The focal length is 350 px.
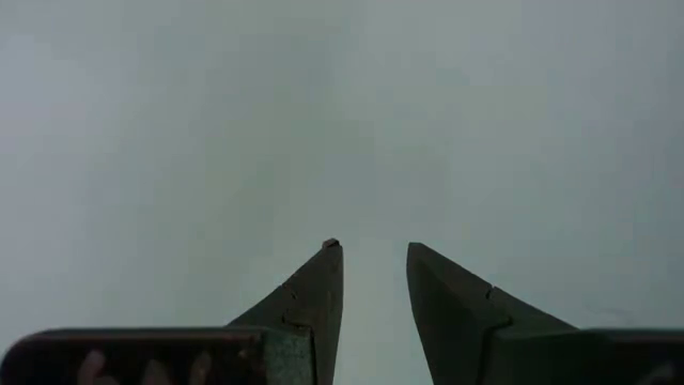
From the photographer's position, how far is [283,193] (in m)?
0.198

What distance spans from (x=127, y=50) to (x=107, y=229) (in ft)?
0.328

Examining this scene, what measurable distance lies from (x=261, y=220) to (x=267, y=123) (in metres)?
0.056

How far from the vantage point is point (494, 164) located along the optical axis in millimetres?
200

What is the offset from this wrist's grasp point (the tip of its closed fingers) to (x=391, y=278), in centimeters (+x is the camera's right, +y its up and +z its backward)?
(1.9, -3.3, -10.7)

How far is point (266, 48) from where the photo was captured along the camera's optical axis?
0.178 m

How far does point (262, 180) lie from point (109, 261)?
0.105 metres

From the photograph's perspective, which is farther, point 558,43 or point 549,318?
point 558,43

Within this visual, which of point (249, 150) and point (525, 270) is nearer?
point (249, 150)

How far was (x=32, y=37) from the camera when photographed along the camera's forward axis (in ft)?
0.559

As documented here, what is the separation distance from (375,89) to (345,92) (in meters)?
0.016

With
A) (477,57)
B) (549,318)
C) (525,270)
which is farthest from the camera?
(525,270)

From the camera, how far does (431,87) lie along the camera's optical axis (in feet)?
0.613

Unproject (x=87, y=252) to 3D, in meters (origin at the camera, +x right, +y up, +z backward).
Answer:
(-0.151, -0.034, -0.201)

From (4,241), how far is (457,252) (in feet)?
0.871

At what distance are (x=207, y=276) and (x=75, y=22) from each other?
0.149 m

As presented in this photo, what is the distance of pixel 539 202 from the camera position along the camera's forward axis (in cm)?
20.8

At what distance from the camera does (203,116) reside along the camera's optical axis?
0.185 metres

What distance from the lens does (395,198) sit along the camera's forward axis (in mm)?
203

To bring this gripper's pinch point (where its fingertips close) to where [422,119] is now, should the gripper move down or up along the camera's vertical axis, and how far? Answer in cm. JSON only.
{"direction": "up", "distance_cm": 6.1}

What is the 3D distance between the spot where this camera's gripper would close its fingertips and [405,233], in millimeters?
103

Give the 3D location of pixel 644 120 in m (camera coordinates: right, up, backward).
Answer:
(0.175, 0.044, -0.199)

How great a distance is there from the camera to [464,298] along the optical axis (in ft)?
0.224

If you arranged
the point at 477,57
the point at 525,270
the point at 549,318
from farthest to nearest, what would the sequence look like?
the point at 525,270, the point at 477,57, the point at 549,318

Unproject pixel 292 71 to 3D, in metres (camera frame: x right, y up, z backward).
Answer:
(-0.028, 0.066, -0.182)

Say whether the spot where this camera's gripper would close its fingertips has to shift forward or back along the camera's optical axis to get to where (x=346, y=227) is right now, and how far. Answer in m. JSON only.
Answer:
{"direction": "forward", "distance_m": 0.096}

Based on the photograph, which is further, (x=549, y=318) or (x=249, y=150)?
(x=249, y=150)
